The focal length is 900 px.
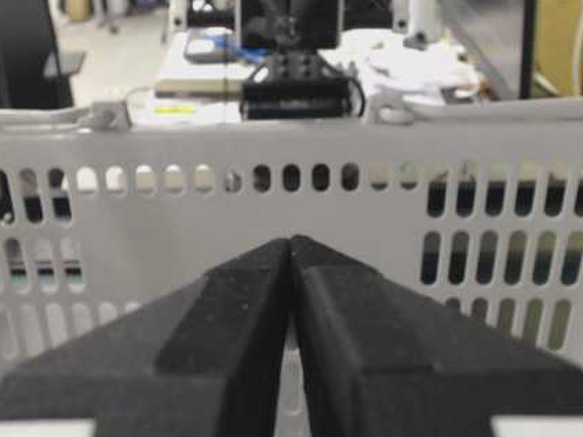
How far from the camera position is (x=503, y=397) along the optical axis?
0.081 m

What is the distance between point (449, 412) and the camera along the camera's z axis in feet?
0.263

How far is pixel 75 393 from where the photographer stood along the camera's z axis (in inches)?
3.23

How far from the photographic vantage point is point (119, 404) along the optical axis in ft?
0.266

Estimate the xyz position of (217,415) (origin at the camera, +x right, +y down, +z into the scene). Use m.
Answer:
(-0.007, 0.018, 0.082)

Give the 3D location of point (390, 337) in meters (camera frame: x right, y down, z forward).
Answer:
(0.011, 0.013, 0.098)

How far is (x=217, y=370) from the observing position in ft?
0.285

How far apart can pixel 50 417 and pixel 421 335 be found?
0.134ft

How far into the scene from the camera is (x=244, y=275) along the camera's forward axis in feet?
0.414

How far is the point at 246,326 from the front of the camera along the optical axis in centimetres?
10.3

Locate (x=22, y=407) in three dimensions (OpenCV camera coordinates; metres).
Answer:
(-0.024, 0.017, 0.079)

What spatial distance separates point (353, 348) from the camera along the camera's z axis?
3.73 inches

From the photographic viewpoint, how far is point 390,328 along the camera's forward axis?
3.97 inches

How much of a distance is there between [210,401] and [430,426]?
0.020 meters
